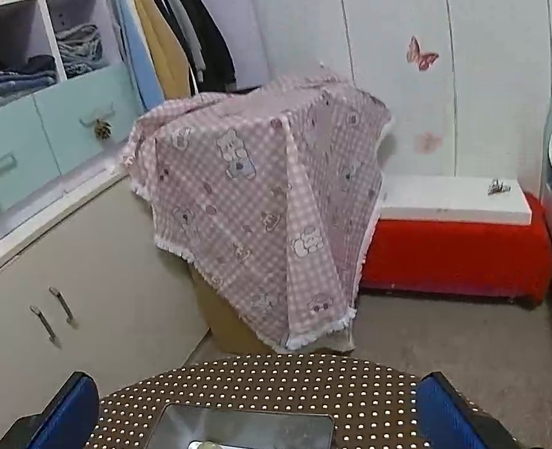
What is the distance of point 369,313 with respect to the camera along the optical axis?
1.42 m

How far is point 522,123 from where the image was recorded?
1.27 metres

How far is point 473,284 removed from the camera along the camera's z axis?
1297 millimetres

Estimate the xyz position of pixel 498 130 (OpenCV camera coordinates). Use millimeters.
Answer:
(846, -374, 1323)

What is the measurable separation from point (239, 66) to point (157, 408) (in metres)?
1.39

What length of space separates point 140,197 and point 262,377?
80.8 centimetres

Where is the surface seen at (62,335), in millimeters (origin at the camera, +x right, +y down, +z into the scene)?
(-502, 252, 817)

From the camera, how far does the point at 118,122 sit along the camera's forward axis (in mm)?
1091

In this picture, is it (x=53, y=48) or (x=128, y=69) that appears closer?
(x=53, y=48)

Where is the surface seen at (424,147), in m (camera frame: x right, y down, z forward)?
(0.584, -0.312, 1.480)

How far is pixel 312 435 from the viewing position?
0.914ft

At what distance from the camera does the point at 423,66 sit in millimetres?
1329

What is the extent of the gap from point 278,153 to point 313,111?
0.19 meters

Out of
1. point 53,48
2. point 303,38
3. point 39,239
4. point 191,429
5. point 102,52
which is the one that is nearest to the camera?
point 191,429

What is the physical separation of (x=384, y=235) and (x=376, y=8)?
32.97 inches

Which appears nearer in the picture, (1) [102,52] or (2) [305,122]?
(2) [305,122]

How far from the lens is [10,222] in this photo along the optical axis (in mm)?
794

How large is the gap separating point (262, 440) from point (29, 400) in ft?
2.34

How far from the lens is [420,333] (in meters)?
1.28

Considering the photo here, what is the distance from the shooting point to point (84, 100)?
975 millimetres

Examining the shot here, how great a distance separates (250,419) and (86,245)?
76.7 centimetres

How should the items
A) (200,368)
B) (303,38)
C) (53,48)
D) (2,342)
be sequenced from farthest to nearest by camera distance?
1. (303,38)
2. (53,48)
3. (2,342)
4. (200,368)

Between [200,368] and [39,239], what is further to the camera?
[39,239]
